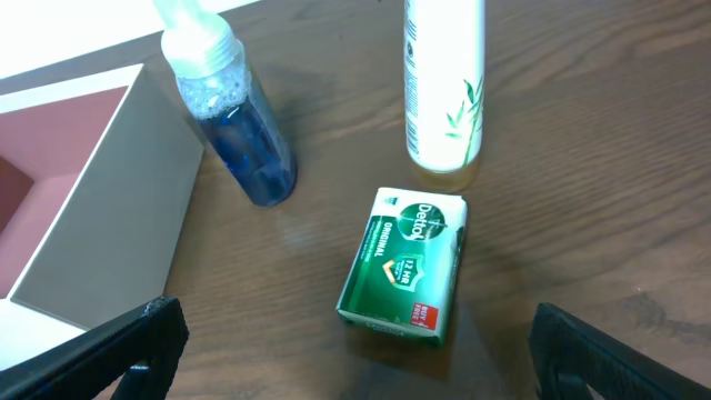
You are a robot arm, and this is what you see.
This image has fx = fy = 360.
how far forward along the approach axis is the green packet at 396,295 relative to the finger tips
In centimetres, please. 8.1
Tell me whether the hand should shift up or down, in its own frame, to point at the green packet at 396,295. down
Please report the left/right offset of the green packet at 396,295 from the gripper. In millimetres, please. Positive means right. 23
